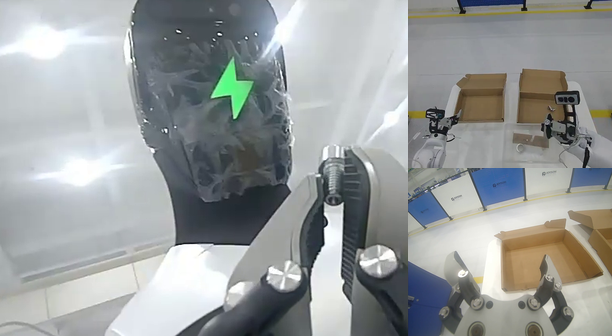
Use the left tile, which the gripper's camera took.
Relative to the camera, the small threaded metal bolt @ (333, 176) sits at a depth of 4.7 inches.
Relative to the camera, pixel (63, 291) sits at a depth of 200.8 inches.
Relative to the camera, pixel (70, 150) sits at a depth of 175.8 inches.
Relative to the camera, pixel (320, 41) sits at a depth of 158.4 inches.
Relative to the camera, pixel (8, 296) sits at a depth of 206.6 inches.
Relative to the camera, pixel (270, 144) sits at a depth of 14.5 inches.
